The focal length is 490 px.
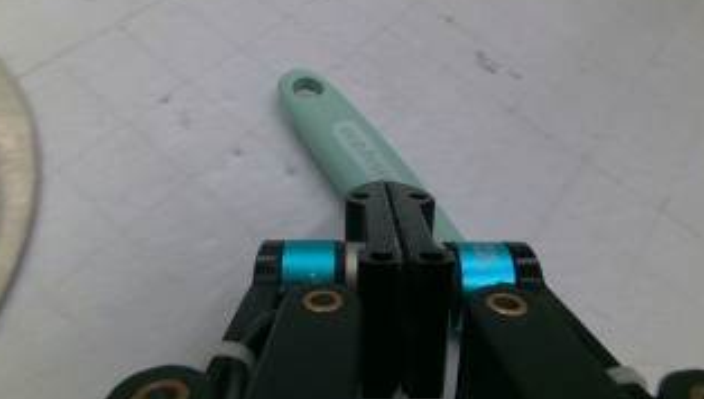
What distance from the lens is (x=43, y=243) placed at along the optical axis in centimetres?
10.2

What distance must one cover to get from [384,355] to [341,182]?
0.045m

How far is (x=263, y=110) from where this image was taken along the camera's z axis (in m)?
0.129

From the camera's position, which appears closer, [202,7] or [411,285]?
[411,285]

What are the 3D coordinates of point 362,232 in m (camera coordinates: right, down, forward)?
(0.002, 0.006, 0.091)

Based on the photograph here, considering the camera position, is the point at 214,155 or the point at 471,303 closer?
the point at 471,303

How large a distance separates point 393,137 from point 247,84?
4.3 centimetres

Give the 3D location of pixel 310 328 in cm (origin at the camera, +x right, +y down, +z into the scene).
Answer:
(-0.5, 1.6, 6.1)

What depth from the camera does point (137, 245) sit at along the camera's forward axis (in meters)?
0.105

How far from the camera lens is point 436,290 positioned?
0.239 ft

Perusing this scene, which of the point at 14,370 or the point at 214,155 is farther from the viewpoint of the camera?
the point at 214,155

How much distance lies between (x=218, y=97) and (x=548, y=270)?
0.095m

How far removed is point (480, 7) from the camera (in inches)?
6.56

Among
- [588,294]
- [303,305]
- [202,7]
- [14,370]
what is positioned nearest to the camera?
[303,305]

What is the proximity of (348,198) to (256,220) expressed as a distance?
1.17 inches

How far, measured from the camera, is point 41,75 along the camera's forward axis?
0.408 ft

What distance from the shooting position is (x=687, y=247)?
0.127 m

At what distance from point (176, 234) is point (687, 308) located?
122 mm

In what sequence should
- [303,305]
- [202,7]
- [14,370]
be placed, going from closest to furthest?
[303,305] → [14,370] → [202,7]

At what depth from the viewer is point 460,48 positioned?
0.506 feet

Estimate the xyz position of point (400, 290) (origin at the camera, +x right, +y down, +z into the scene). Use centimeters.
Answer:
(0.7, 1.4, 7.3)

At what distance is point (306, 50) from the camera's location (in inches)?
5.64

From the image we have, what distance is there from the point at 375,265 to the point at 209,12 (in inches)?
4.29
